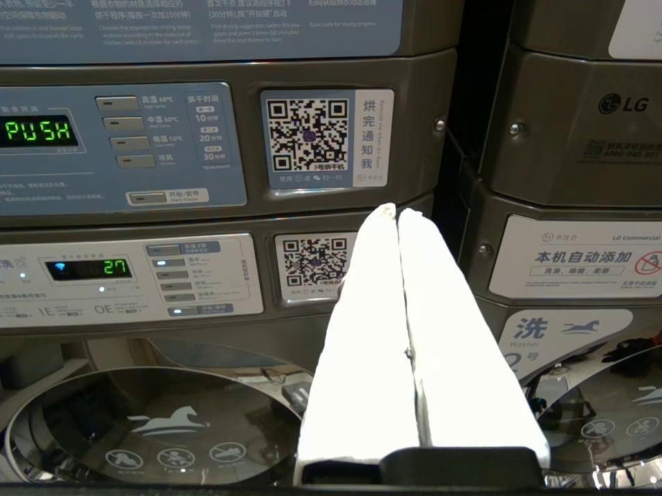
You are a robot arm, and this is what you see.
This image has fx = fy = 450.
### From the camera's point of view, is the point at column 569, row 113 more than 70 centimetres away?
no

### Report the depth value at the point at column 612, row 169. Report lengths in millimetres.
382 millimetres

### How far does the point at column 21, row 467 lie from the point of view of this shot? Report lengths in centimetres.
67.7 centimetres

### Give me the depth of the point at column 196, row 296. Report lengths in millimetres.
453 millimetres

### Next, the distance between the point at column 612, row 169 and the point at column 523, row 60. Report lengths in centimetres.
12.7 centimetres

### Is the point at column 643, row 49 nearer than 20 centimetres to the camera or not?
no

